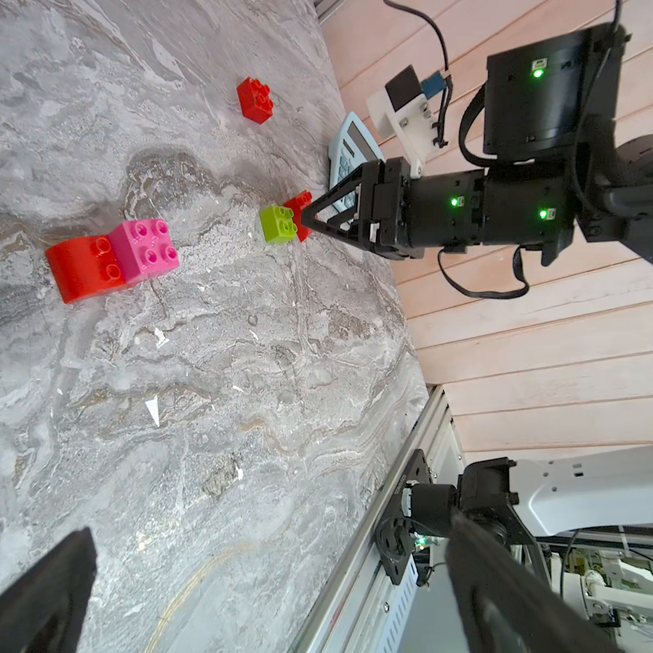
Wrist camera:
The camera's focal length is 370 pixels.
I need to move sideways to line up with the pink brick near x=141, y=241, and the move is 8.0 centimetres to the left.
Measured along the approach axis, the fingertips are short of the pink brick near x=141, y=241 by 16.3 centimetres.
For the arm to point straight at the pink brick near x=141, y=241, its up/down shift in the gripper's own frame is 3.4 centimetres up.
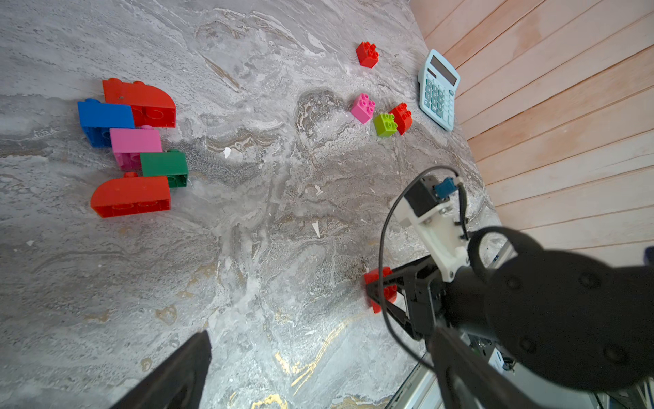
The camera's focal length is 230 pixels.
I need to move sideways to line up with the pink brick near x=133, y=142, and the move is 14.9 centimetres to the left.
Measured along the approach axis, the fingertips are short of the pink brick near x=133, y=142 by 12.2 centimetres.
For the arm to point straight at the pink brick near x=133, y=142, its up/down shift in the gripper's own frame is 5.0 centimetres up.
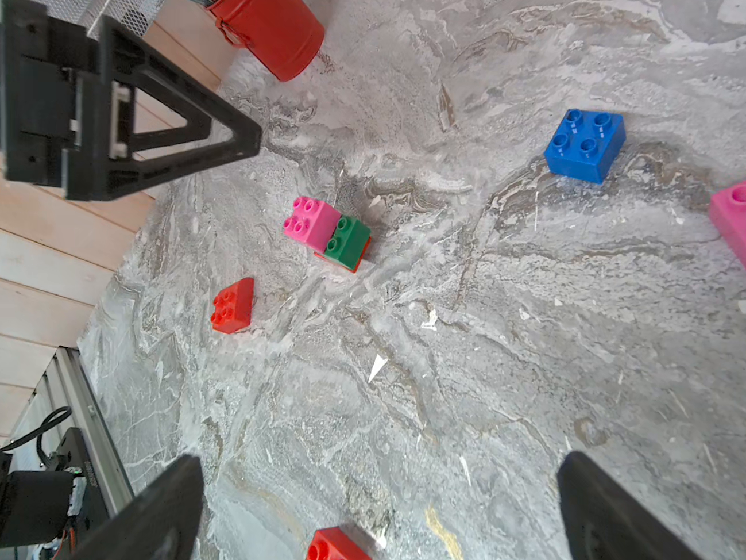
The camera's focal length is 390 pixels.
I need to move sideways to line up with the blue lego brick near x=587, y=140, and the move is 11.4 centimetres to the right.
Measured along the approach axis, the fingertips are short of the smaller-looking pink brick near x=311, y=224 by 20.0 centimetres.
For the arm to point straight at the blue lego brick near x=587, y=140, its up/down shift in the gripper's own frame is 4.5 centimetres up.
